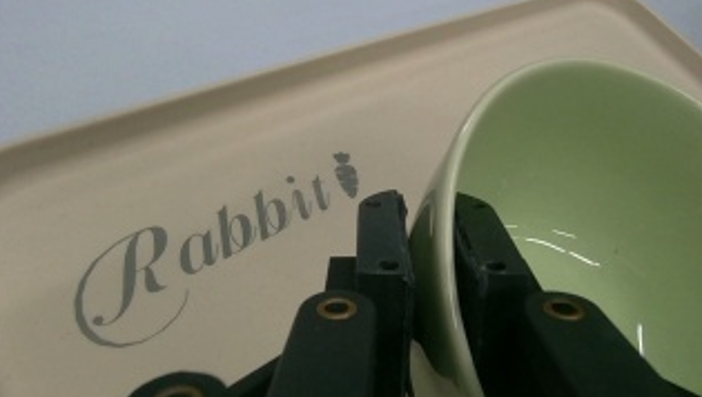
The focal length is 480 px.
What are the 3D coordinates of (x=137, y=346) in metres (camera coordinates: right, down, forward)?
(-0.057, 0.040, 0.130)

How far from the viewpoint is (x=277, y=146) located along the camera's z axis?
178mm

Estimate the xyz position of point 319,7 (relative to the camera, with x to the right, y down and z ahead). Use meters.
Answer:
(-0.015, -0.091, 0.231)

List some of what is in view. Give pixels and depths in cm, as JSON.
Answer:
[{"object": "green bowl", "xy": [622, 215], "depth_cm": 12.8}, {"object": "tray", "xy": [67, 215], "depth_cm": 14.4}]

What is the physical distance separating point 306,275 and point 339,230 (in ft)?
0.068

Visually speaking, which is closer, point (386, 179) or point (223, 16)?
point (386, 179)

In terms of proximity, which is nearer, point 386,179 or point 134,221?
point 134,221

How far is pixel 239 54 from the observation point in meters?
0.201

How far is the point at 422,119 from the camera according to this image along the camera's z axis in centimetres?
20.6

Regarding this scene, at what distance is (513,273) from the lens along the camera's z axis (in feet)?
0.235

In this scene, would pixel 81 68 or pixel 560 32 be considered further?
pixel 560 32

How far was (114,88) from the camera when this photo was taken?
0.175m

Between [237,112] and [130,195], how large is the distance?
0.049 meters

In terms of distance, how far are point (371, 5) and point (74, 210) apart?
167 millimetres

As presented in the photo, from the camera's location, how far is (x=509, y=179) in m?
0.128

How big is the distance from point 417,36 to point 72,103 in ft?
0.471

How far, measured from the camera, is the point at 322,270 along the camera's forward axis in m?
0.156

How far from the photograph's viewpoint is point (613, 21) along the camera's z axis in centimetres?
30.3
